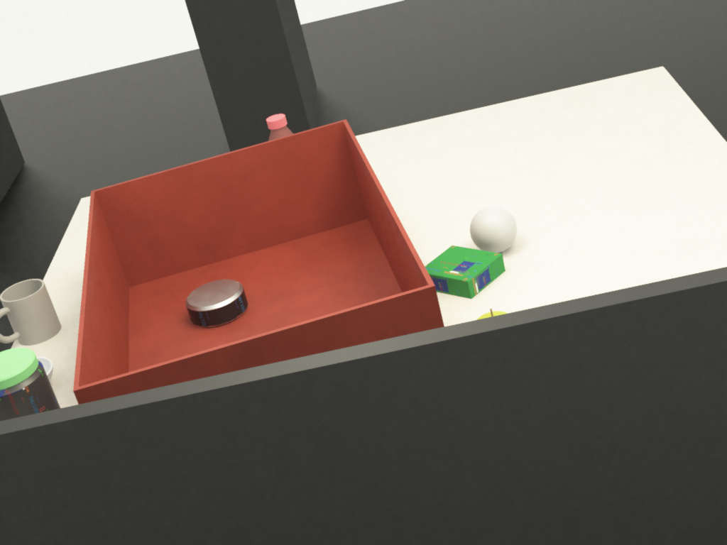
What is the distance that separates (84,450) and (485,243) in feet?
2.813

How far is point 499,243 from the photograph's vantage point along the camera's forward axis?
166.4 cm

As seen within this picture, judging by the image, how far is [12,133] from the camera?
190.72 inches

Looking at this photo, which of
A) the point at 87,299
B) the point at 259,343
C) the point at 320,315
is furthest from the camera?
the point at 320,315

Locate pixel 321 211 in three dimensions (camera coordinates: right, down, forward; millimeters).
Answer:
(-65, -96, 1875)

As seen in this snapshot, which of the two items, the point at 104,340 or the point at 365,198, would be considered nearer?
the point at 104,340

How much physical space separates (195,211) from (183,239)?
0.166 feet

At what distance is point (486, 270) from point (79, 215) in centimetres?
92.1

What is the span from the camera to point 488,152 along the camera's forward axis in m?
2.027

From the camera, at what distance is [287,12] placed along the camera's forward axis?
4.386m

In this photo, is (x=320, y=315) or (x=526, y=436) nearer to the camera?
(x=526, y=436)

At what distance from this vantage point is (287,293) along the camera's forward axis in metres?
1.729

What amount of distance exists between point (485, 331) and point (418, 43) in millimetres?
4382

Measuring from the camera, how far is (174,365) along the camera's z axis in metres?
1.274

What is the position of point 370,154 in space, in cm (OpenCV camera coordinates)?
(1.3, -21.2, 214.6)

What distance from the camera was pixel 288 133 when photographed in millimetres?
1863

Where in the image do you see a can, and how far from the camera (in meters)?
[216, 303], 1.672 meters

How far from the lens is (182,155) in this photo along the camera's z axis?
4.558m
